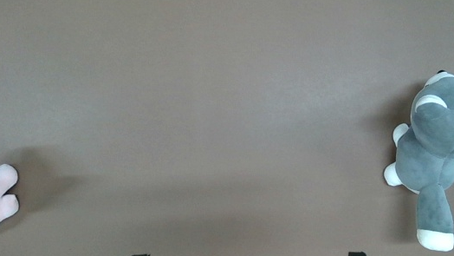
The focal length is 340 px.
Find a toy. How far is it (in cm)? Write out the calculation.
Position in the image: (4, 177)
Edges: (5, 164), (5, 218)
Size in the image = 218 - 164 = 54 px
True size ≈ 9.5 cm
Distance from the camera = focal length × true size / size in the image = 340 × 9.5 / 54 = 59.8 cm
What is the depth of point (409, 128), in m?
0.561
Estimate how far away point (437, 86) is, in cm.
47.8
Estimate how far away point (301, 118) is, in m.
0.605
